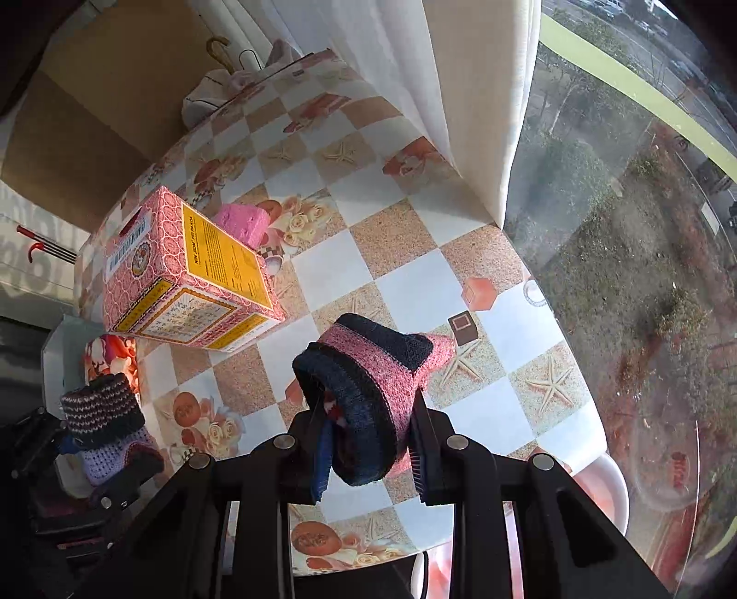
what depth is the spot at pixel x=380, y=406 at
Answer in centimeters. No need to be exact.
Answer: 9
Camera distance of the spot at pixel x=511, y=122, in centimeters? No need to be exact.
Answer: 12
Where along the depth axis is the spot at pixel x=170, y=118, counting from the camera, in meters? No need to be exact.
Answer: 0.48
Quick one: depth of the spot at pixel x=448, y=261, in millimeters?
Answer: 250
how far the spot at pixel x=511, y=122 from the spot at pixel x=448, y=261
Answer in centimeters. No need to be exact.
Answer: 14
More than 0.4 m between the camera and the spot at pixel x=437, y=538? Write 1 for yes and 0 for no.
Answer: 0
